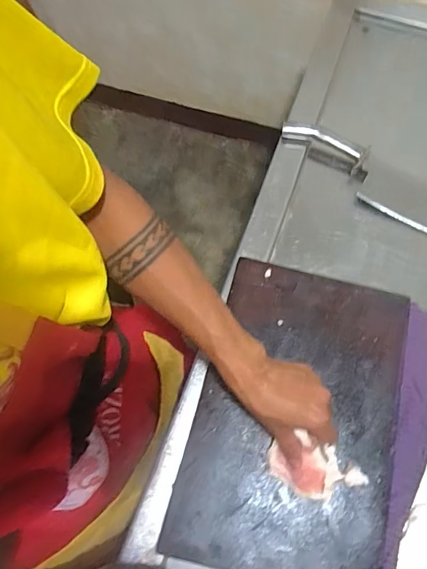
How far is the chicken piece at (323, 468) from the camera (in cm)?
50.5
